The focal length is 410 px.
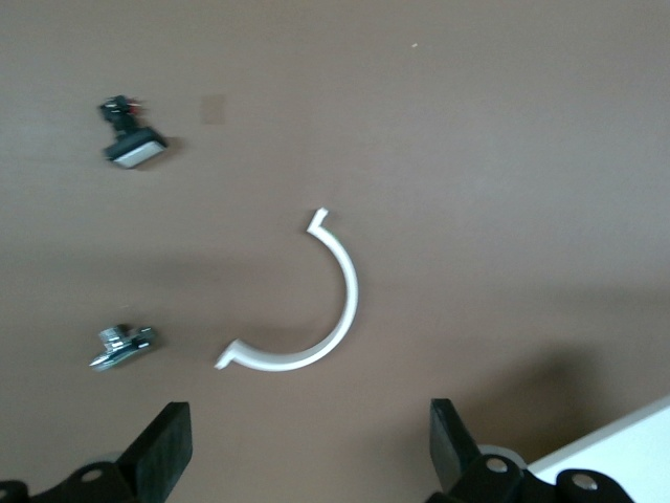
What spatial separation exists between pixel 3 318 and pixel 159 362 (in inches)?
6.37

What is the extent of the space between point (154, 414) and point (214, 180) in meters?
0.258

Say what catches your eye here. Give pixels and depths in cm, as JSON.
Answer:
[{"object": "curved white strip", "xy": [343, 321], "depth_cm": 42.2}]

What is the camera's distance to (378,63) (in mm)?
410

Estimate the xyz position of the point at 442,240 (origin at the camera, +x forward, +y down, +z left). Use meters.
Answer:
(0.434, -0.017, -0.111)

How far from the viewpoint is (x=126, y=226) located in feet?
1.347

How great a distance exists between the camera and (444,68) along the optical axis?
415 millimetres

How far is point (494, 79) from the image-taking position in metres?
0.419

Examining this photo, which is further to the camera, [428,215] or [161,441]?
[428,215]

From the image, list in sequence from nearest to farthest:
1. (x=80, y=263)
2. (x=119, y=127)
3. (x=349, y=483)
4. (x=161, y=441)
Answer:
(x=161, y=441) < (x=119, y=127) < (x=80, y=263) < (x=349, y=483)

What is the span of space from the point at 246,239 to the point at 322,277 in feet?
0.291

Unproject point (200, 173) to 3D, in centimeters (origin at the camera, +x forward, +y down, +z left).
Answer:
(41.0, -8.4, 13.9)

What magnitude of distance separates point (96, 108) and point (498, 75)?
0.408 m

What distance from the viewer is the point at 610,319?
1.498 ft

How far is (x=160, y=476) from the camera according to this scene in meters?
0.124

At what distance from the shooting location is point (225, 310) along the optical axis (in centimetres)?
42.7

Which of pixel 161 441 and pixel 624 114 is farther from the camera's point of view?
pixel 624 114

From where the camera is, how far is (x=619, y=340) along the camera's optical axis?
1.510 ft
